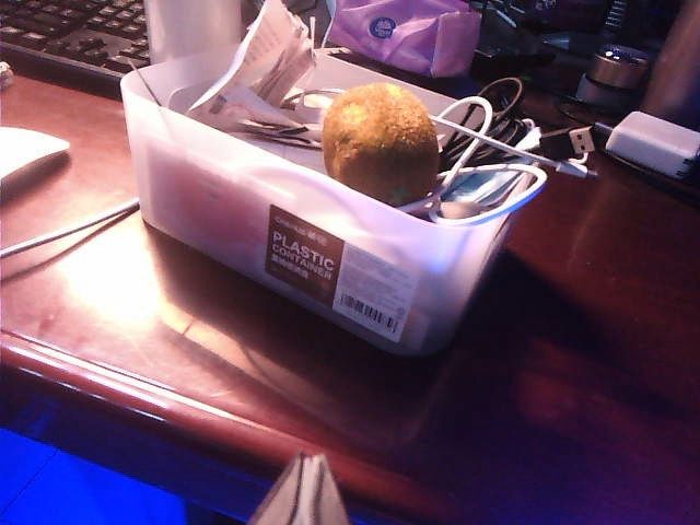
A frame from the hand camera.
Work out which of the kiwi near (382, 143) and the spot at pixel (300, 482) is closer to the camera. spot at pixel (300, 482)
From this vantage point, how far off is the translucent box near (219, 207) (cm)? 27.1
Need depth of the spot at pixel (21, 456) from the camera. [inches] 35.4
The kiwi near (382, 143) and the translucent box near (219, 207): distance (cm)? 9.8
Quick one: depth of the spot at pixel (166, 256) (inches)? 11.6
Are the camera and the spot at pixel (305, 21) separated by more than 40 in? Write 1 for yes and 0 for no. 0
